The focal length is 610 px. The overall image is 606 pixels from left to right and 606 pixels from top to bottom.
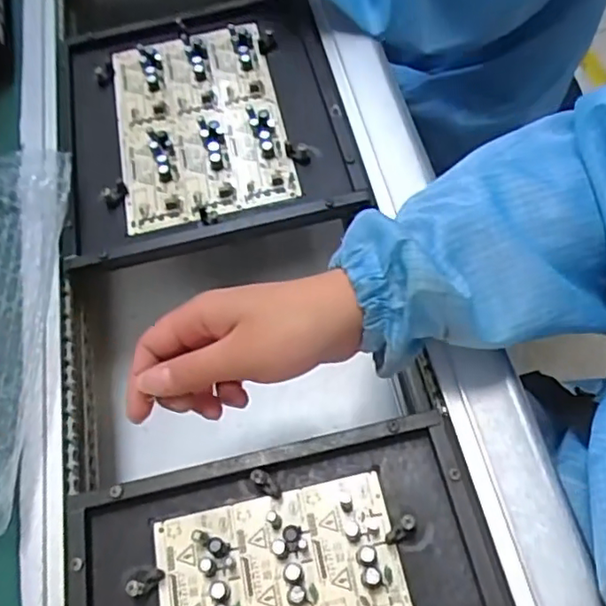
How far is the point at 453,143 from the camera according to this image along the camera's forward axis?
72.2 centimetres

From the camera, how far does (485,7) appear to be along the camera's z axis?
527mm

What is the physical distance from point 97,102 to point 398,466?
0.403 meters

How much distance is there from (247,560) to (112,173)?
1.020 ft

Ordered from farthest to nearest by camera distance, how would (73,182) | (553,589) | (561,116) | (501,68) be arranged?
(501,68) > (73,182) > (561,116) > (553,589)

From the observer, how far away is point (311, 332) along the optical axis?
0.327 meters

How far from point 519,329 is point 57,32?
1.687 feet

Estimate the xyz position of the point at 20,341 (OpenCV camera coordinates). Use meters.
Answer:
(-0.194, 0.026, 0.420)

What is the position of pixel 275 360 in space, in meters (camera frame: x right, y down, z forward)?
(-0.014, 0.031, 0.328)

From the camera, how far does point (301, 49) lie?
0.548 metres

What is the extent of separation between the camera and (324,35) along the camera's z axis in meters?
0.550

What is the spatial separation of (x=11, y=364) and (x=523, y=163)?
1.177ft

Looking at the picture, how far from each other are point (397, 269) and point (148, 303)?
28.5 cm

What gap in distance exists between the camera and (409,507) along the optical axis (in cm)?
35.4

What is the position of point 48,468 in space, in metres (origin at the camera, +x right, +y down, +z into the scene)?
(-0.158, 0.102, 0.378)

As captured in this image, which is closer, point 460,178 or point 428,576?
point 428,576

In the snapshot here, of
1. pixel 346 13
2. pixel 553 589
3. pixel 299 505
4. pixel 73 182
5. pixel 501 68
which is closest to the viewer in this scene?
pixel 553 589

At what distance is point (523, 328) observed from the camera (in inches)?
13.56

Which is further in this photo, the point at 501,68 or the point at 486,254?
the point at 501,68

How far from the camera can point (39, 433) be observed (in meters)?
0.388

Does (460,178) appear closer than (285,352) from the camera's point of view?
No

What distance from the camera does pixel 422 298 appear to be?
317mm

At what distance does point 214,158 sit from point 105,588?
31.5 cm
